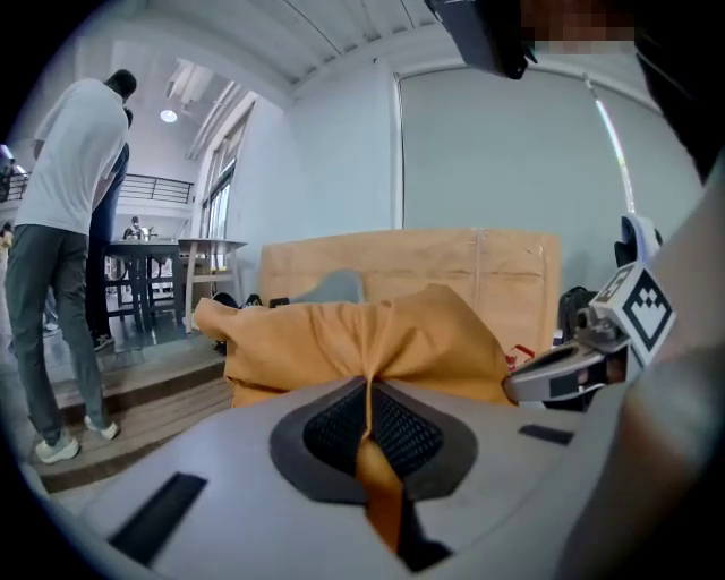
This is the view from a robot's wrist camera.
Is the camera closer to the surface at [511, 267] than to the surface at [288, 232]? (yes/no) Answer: yes
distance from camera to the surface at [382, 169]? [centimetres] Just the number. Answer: 90.7
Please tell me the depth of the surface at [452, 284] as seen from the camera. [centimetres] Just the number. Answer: 74.9
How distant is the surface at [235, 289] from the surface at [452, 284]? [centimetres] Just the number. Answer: 166.5
